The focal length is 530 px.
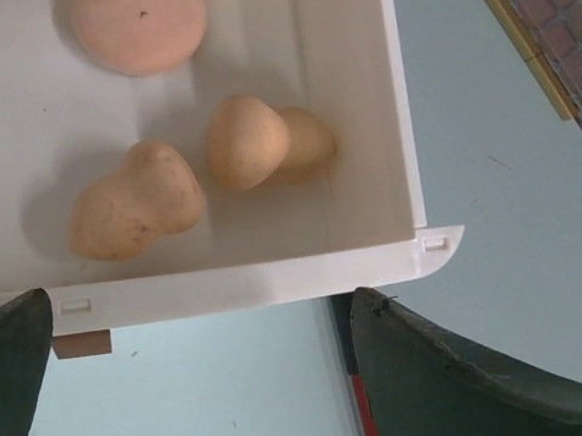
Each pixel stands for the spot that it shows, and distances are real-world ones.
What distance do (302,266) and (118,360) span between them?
102 millimetres

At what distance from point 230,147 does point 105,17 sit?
7.8cm

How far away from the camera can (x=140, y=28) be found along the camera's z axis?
21.5cm

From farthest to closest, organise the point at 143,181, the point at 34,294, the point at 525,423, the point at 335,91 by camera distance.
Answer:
the point at 335,91, the point at 143,181, the point at 34,294, the point at 525,423

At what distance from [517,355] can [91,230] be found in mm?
226

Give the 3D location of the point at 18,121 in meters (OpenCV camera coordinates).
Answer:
(-0.116, -0.042, 0.211)

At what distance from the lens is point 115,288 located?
0.152 m

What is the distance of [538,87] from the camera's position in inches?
12.46

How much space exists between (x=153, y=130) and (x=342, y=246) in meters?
0.100

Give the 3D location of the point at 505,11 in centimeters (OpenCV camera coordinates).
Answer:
(11.3, -11.1, 30.9)

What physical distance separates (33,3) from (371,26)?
0.142 m

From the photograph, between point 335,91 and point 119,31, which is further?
point 335,91

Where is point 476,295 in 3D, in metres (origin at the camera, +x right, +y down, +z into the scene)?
(0.093, 0.040, 0.286)

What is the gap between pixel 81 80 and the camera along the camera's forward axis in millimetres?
222

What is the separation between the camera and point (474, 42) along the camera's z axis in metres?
0.305

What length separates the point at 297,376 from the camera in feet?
0.810

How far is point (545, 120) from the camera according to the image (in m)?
0.315

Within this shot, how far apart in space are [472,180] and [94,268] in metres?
0.197

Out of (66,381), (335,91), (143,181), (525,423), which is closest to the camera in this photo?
(525,423)

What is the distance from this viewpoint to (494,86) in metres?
0.306

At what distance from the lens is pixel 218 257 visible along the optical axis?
0.235 metres

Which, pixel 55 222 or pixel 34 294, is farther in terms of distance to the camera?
pixel 55 222

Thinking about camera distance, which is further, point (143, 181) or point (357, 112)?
point (357, 112)
